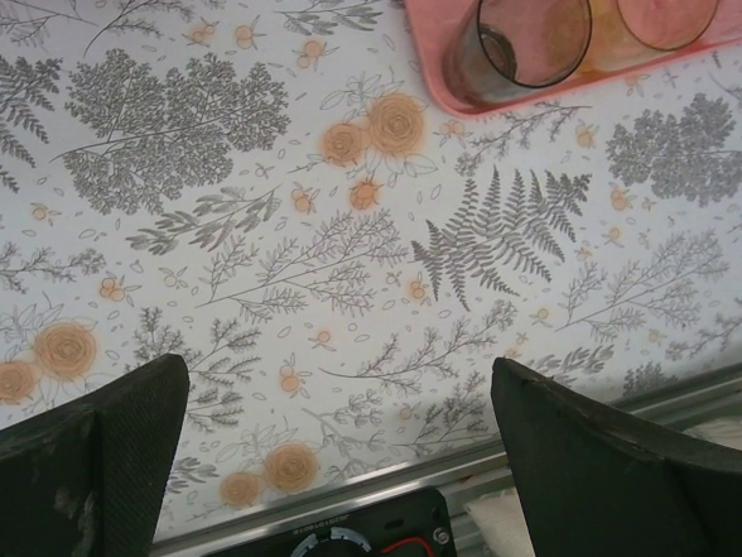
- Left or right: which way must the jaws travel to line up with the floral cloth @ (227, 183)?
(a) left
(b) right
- a
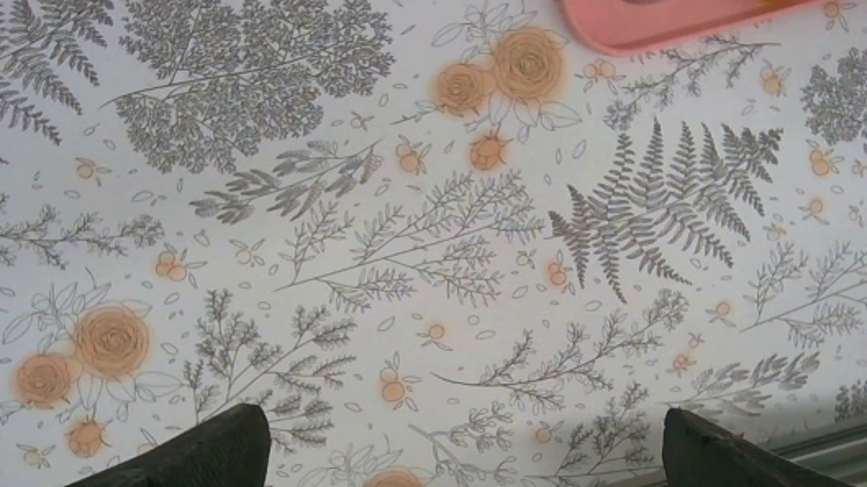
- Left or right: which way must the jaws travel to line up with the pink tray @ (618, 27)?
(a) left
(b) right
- b
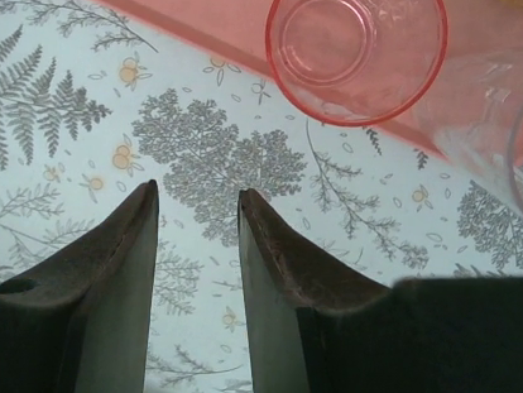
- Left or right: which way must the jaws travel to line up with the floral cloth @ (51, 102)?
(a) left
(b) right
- a
